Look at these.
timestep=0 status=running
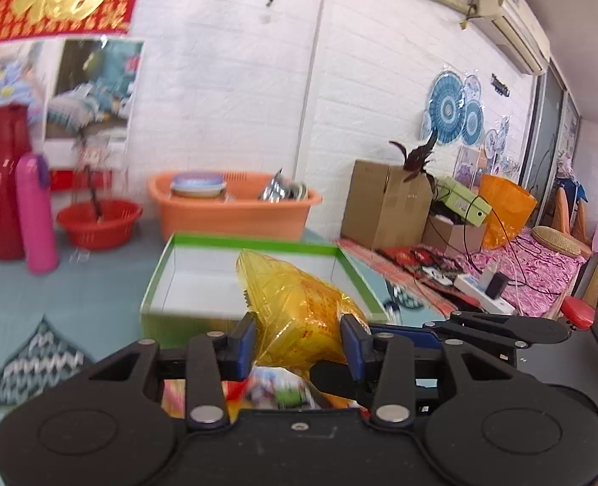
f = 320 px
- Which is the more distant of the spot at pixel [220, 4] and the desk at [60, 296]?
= spot at pixel [220, 4]
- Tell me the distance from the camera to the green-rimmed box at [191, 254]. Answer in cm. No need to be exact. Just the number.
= 48
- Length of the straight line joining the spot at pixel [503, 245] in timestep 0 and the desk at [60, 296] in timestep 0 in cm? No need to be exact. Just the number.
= 156
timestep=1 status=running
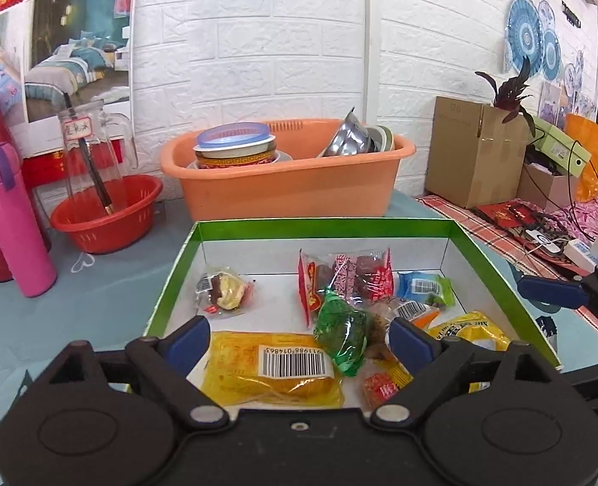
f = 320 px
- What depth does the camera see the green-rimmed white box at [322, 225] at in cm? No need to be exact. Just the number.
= 31
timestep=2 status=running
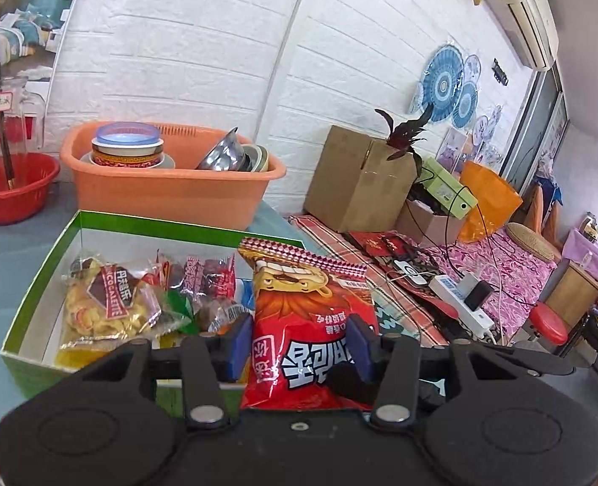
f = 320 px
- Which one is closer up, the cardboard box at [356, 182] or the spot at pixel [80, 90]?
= spot at pixel [80, 90]
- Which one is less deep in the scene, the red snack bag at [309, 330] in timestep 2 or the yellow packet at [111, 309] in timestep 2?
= red snack bag
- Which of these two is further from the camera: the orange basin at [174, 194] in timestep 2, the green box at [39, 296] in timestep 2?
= orange basin
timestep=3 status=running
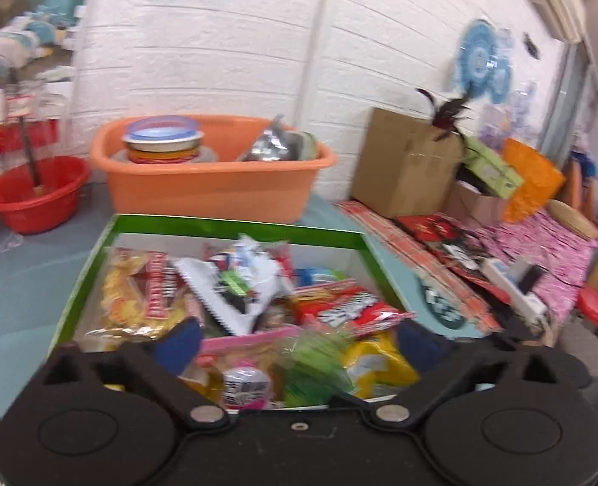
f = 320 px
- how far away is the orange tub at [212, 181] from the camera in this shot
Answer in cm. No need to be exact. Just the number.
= 33
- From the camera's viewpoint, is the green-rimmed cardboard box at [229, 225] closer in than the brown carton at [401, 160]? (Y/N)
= Y
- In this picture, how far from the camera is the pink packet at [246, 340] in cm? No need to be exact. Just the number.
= 20
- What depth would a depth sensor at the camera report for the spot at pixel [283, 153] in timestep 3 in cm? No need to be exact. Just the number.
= 38
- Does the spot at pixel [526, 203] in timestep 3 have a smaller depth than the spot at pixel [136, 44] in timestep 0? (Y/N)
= N
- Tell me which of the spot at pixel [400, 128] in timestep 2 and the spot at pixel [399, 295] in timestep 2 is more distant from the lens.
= spot at pixel [400, 128] in timestep 2
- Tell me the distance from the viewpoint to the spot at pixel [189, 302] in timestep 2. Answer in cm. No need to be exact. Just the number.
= 26
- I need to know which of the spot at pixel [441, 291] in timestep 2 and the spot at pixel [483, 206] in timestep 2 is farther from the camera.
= spot at pixel [483, 206] in timestep 2
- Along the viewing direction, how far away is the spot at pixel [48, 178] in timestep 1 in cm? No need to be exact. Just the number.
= 40
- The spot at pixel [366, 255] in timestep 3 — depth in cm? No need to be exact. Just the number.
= 34
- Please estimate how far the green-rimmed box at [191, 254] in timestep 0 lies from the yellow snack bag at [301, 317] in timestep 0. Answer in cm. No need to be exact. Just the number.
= 38
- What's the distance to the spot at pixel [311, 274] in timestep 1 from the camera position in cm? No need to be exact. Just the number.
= 28
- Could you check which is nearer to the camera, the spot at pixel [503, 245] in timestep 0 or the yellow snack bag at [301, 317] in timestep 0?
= yellow snack bag at [301, 317] in timestep 0
